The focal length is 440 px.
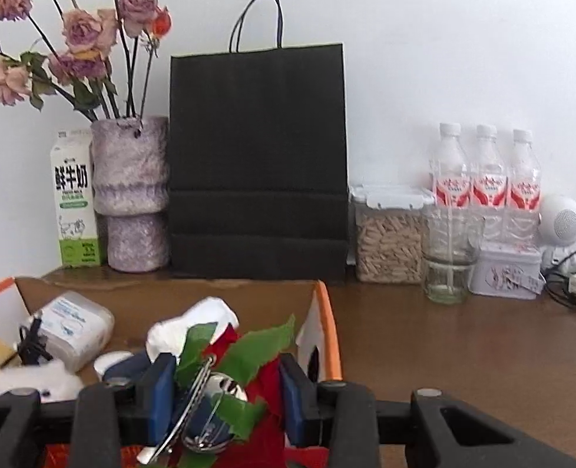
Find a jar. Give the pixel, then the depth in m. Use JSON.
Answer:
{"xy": [390, 235], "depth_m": 0.596}

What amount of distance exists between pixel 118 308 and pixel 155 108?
1.377 ft

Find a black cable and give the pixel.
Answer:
(34, 344)

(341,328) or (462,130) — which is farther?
(462,130)

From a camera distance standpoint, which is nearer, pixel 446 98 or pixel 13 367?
pixel 13 367

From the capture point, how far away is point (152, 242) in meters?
0.671

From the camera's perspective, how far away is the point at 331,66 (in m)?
0.548

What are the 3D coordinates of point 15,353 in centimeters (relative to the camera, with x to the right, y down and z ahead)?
(-22.2, 9.7, 30.0)

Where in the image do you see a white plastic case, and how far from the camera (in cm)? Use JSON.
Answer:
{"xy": [75, 327], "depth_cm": 36.3}

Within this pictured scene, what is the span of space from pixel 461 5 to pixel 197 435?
725mm

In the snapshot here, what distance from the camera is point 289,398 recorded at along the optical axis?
0.101 meters

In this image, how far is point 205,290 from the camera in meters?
0.410

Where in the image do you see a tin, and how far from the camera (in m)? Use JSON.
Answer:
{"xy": [508, 276], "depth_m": 0.551}

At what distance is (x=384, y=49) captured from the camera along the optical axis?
0.642m

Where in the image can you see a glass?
(449, 256)

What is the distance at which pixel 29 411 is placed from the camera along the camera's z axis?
0.230 feet

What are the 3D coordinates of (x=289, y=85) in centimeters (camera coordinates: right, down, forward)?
(0.6, -20.3, 57.4)

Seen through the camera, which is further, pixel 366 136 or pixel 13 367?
pixel 366 136

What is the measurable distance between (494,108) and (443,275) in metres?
0.300

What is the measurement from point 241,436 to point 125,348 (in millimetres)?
337

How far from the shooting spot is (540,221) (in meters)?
0.619

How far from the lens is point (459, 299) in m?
0.541
